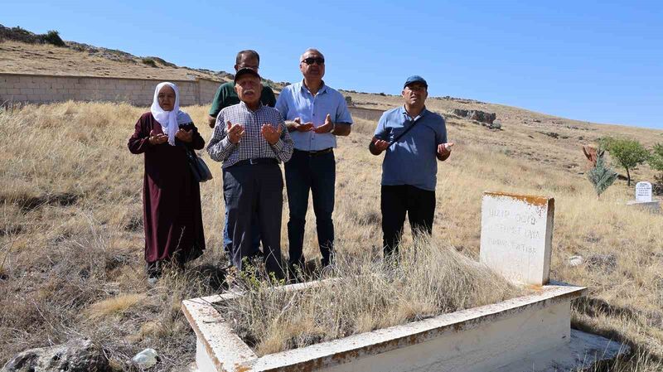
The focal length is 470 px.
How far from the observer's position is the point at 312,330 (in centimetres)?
264

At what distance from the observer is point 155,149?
4.05 meters

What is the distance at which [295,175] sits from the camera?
4086mm

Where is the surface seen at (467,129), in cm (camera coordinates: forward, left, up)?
(3600, -1037, 431)

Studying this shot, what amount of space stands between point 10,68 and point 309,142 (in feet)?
98.2

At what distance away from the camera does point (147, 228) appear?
162 inches

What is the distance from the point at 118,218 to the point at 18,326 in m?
2.28

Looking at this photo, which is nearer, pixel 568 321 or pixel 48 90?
pixel 568 321

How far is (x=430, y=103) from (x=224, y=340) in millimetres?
69524

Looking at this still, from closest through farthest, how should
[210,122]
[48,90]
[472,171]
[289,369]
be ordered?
[289,369] < [210,122] < [472,171] < [48,90]

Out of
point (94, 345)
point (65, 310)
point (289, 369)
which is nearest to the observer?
point (289, 369)

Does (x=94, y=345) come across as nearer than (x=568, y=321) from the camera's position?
Yes

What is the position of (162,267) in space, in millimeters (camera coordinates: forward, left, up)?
(4055, 1462, -700)

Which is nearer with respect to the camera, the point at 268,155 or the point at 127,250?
the point at 268,155

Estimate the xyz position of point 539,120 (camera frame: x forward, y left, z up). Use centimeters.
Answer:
(7062, -3118, 983)

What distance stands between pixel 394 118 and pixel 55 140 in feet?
20.4

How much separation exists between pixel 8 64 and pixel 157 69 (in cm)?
1226

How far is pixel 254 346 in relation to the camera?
259cm

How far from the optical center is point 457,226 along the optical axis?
7.34 meters

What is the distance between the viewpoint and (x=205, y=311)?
2.83 metres

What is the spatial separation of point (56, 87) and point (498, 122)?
46.6m

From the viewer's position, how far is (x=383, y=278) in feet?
10.8

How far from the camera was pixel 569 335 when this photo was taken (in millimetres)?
3617
